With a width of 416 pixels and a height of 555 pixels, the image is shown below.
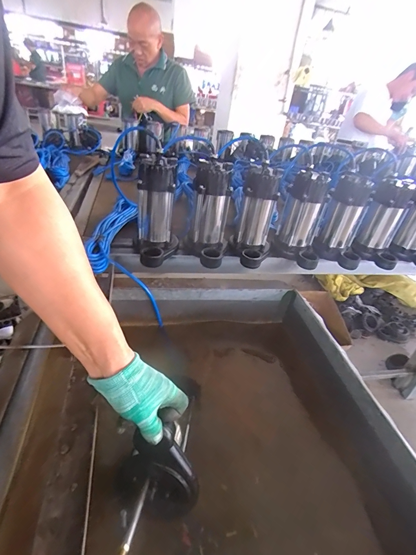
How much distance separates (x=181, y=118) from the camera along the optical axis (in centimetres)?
161.0

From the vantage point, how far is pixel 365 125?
69.49 inches

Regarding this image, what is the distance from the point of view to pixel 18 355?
461mm

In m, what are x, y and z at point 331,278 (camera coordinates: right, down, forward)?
(0.846, 0.007, 2.035)

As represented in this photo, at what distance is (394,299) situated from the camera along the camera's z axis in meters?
2.034

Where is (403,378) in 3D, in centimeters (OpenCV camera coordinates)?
(92.0, 47.8, 140.0)

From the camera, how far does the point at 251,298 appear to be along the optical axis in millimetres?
722

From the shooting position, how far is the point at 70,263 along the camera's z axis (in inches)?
13.72

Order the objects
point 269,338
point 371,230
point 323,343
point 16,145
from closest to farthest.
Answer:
point 16,145 < point 323,343 < point 269,338 < point 371,230

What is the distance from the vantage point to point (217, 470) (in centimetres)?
50.7

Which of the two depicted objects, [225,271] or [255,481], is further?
[225,271]

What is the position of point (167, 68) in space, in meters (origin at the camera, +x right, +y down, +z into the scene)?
(-0.212, -1.089, 1.547)

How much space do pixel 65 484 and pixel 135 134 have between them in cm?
158.5

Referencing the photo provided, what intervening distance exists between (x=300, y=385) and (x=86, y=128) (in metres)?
1.468

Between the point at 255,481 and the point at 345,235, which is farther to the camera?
the point at 345,235

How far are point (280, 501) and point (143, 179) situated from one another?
26.44 inches

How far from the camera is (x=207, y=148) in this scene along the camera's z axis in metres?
1.647

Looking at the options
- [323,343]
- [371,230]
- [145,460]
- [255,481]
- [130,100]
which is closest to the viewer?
[145,460]

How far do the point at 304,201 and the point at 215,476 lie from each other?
629mm

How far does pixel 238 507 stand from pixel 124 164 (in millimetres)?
1289

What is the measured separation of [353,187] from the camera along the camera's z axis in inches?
32.09

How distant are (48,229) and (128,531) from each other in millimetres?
376

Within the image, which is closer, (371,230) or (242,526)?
(242,526)
